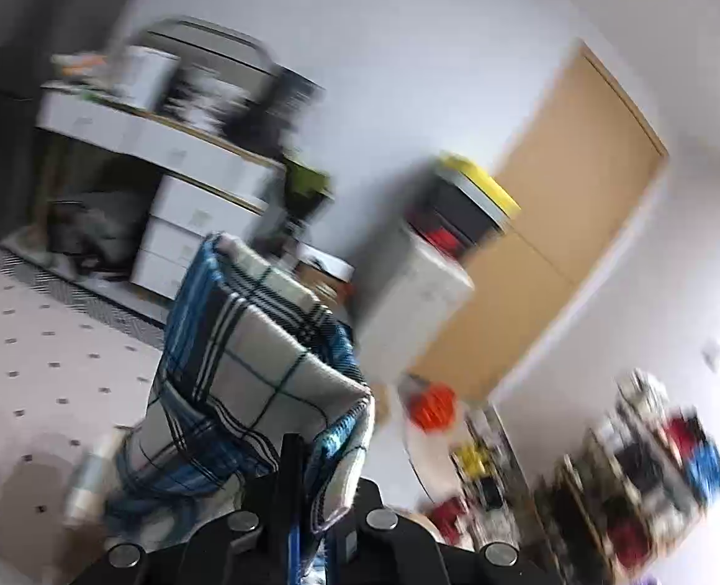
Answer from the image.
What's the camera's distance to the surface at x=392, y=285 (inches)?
It's 52.2 in away.

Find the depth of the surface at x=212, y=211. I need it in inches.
Its depth is about 44.7 in.

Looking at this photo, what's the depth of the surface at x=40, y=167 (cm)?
Its depth is about 99.1 cm.

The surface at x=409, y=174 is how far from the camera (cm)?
It's about 157.7 cm away.

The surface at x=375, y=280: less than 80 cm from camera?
no

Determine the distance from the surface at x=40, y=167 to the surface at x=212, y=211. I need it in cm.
roughly 74.2 cm

